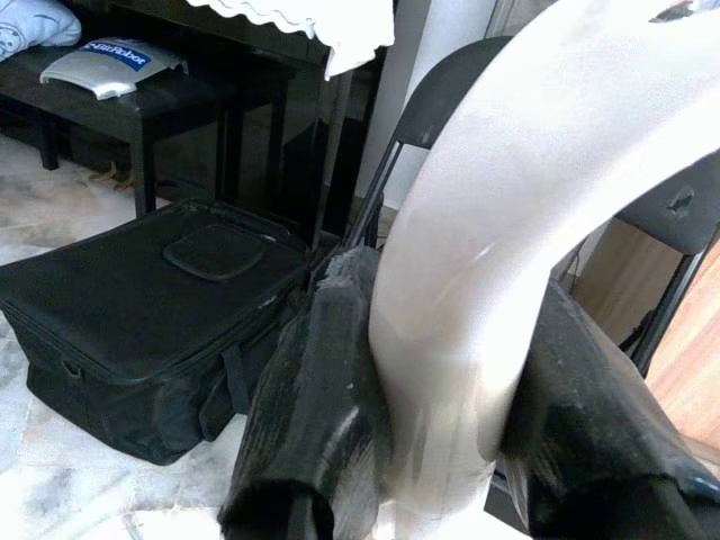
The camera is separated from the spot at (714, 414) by 974 mm.
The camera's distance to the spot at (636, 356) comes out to 604 mm.
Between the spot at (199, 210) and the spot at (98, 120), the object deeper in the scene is the spot at (199, 210).
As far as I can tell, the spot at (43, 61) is 920 mm from the camera.
